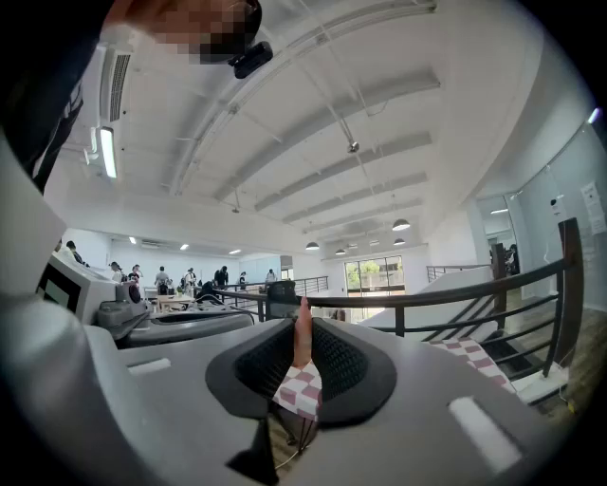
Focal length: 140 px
### How do the pink-orange shrimp @ 301,334 and the spot at 377,343 compare, which is closer to the camera?
spot at 377,343

### Does the gap between the lens and the spot at 369,229 exceed 2.9 metres?
yes

### What is the depth value of the spot at 301,233? Report lengths in metres. Just the number.
6.04

### Estimate the distance from the camera to the spot at 174,216. Report lengths in metres. Just the number.
3.16

### Camera-to-spot at 394,142 range? Report lengths in metres. Just the number.
2.38

### How far does the camera sit from the spot at 314,343? Report lengths in metres. Just the number.
0.10

### I need to know if the spot at 262,214 is closer than 6 metres to the camera.
yes

